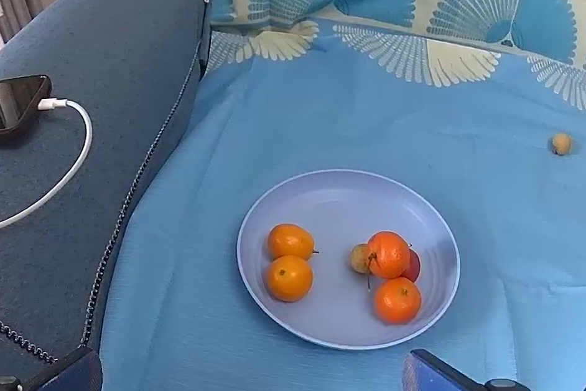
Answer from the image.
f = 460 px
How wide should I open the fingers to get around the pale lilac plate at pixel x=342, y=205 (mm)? 192 millimetres
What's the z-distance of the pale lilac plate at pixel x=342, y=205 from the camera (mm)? 437 millimetres
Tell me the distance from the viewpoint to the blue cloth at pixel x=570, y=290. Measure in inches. 14.5 inches
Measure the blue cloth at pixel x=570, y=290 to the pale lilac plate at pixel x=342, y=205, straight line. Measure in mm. 243 millimetres
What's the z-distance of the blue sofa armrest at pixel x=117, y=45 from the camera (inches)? 16.7 inches
